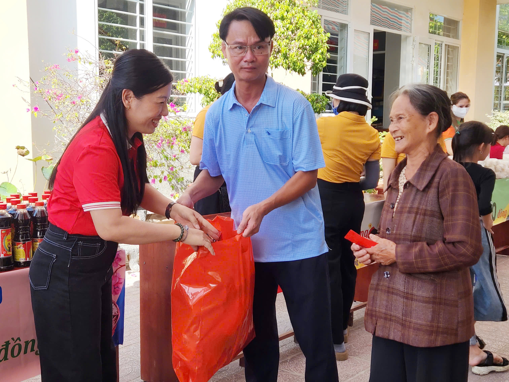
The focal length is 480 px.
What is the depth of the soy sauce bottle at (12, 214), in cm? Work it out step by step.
Edge pixels: (19, 198), (11, 238)
Physical size ≈ 18.0 cm
Apparent size = √((19 − 11)² + (238 − 198)²) = 41 px
Distance from the camera = focal length × physical size ÷ apparent size = 480 × 18.0 ÷ 41 = 210.7 cm
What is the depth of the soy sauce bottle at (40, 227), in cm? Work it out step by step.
Edge pixels: (35, 202), (36, 250)
Physical size ≈ 21.5 cm
Apparent size = √((36 − 35)² + (250 − 202)²) = 48 px
Distance from the camera = focal length × physical size ÷ apparent size = 480 × 21.5 ÷ 48 = 215.0 cm
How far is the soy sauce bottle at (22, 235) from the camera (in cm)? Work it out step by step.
Edge pixels: (22, 203), (22, 267)
Physical size ≈ 28.1 cm
Apparent size = 267 − 203 = 64 px
Distance from the camera = focal length × physical size ÷ apparent size = 480 × 28.1 ÷ 64 = 210.8 cm
